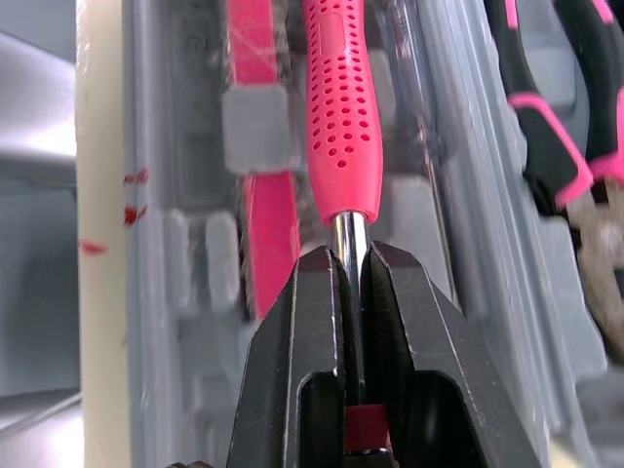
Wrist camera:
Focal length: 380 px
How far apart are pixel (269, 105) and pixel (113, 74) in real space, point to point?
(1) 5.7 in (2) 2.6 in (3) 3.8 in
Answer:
2
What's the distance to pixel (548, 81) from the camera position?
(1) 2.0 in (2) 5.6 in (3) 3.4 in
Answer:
2
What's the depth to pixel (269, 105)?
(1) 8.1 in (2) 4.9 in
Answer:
2
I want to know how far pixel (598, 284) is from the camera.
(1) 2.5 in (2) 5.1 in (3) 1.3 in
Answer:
2
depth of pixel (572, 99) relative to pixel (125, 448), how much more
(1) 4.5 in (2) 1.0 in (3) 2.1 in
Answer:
2
